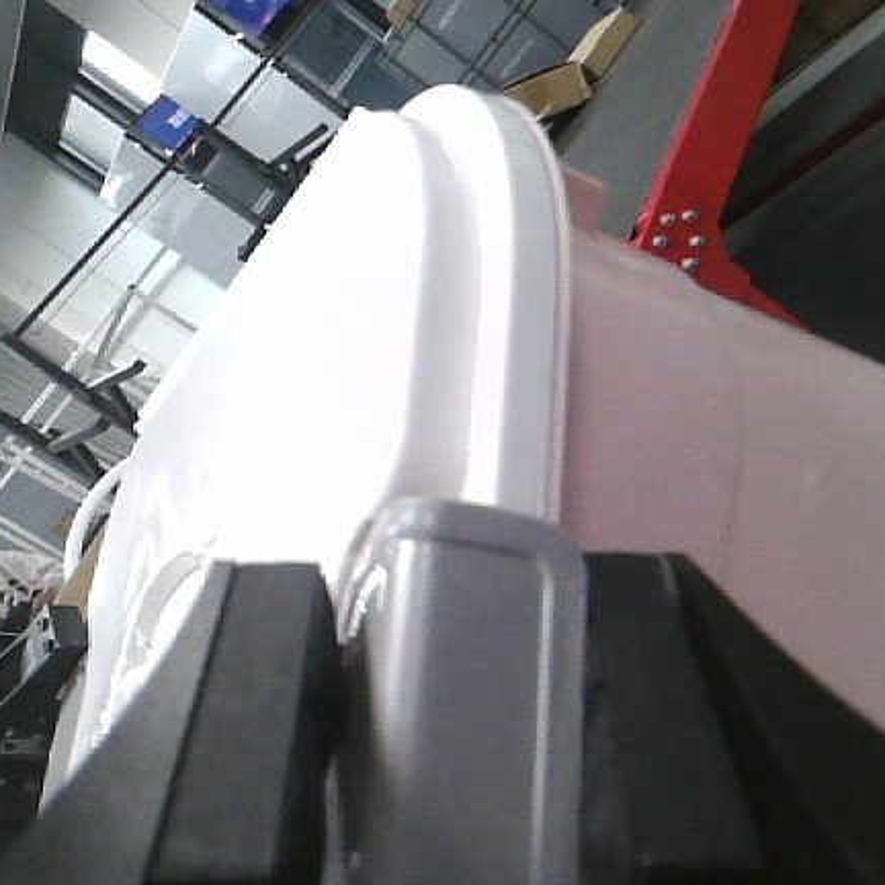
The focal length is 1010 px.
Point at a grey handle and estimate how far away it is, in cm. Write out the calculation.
Position in the image: (470, 699)
Opposite edges: (348, 691), (579, 695)
Size in pixels = √((579 − 348)² + (695 − 691)²) = 231 px
Real size ≈ 2.2 cm
Depth = focal length × real size / size in pixels = 1010 × 2.2 / 231 = 9.6 cm
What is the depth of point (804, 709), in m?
0.080
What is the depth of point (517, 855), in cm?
8.2
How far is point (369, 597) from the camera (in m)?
0.101
